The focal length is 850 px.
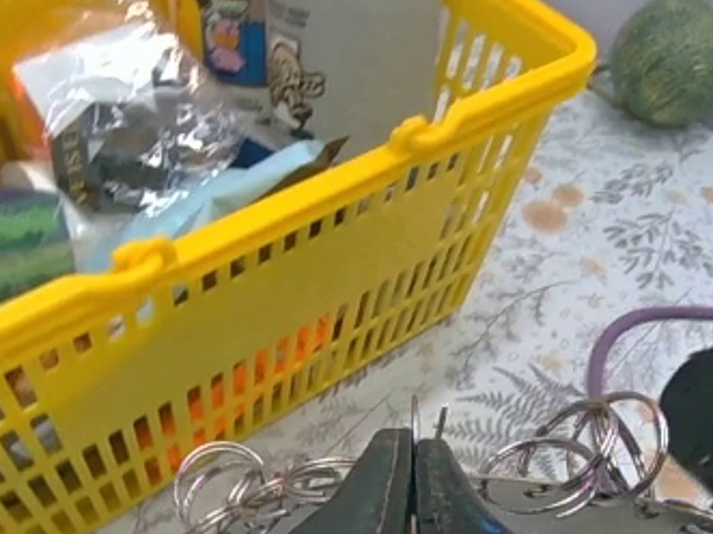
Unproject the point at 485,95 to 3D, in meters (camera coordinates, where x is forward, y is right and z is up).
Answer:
(0.447, 0.068, 0.088)

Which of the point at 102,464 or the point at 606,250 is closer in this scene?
the point at 102,464

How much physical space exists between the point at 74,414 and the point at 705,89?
63.2 cm

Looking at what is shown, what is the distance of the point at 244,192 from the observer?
16.39 inches

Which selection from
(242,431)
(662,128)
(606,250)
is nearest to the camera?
(242,431)

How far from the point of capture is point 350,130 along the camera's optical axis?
543mm

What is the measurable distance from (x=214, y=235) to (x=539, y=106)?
20.8cm

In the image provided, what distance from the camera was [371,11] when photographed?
0.506m

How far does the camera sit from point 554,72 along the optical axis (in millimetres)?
470

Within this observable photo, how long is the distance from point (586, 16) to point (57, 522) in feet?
2.557

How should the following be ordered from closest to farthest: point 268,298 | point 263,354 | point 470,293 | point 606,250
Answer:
point 268,298 < point 263,354 < point 470,293 < point 606,250

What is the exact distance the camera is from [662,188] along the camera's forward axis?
789mm

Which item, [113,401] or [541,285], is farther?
[541,285]

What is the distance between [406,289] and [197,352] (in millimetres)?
166

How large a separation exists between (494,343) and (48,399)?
0.355 metres

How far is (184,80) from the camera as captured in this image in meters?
0.575

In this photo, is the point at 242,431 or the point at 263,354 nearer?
the point at 263,354

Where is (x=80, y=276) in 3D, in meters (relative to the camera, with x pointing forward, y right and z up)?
(0.342, -0.108, -0.005)

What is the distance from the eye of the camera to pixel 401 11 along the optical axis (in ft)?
1.692

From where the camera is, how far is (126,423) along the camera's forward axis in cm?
44.7

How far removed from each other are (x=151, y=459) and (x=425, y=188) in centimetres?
22.5

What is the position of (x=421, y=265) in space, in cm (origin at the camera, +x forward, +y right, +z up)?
(55.3, 4.3, 0.0)

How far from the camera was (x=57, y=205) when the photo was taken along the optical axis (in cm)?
48.3
